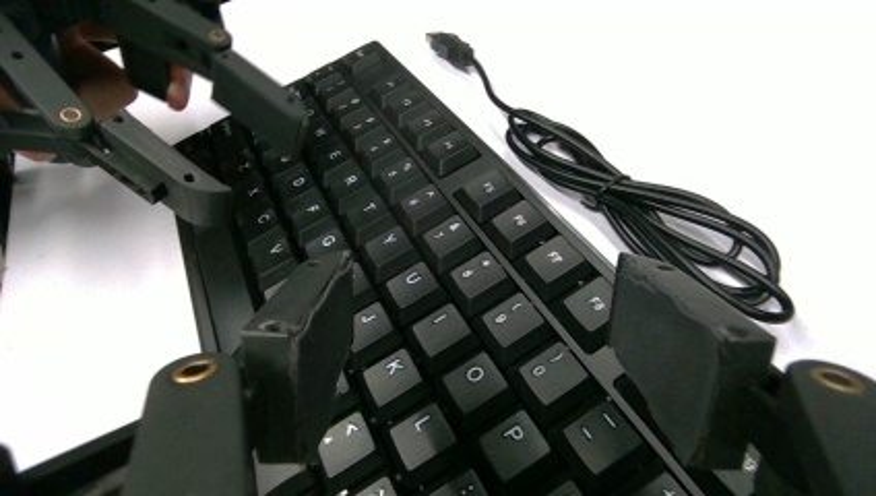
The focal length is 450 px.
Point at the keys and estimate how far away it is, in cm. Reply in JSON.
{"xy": [463, 284], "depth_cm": 14.0}
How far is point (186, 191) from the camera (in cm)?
16.3
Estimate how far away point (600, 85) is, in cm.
21.2
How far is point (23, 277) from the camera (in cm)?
21.4
